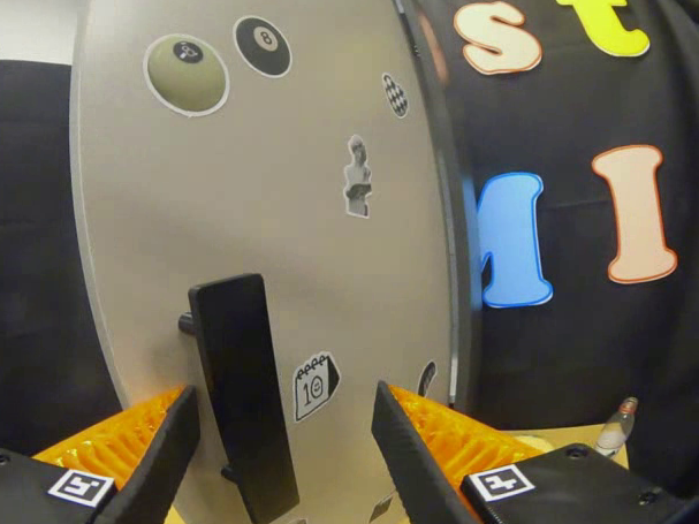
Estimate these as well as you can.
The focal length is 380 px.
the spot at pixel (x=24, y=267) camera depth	30 inches
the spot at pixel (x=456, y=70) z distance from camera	27 inches
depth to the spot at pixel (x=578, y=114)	23 inches
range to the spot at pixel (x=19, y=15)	28 inches
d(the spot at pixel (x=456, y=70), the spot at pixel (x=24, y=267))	49 inches
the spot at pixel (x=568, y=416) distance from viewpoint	26 inches
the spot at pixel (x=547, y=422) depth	27 inches
